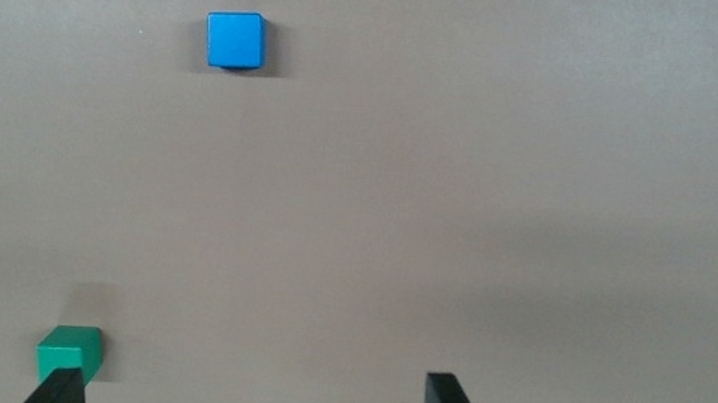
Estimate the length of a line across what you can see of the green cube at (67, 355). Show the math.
Actual size ≈ 6.5 cm
Edges: (38, 355), (101, 355)
Apparent size = 101 − 38 = 63 px
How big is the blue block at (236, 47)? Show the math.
Actual size ≈ 5.0 cm
Edges: (236, 12), (236, 68)
Apparent size = 68 − 12 = 56 px
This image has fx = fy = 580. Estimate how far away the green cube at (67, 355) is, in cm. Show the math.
Depth = focal length × actual size ÷ apparent size = 580 × 6.5 ÷ 63 = 59.8 cm
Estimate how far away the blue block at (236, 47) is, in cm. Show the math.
Depth = focal length × actual size ÷ apparent size = 580 × 5.0 ÷ 56 = 51.8 cm
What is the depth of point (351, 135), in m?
0.60
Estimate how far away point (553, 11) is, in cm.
56.9
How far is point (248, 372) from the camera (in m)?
0.65
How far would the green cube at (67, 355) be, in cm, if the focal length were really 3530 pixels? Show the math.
Depth = focal length × actual size ÷ apparent size = 3530 × 6.5 ÷ 63 = 364.2 cm
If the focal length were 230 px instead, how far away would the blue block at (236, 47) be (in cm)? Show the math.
Depth = focal length × actual size ÷ apparent size = 230 × 5.0 ÷ 56 = 20.5 cm
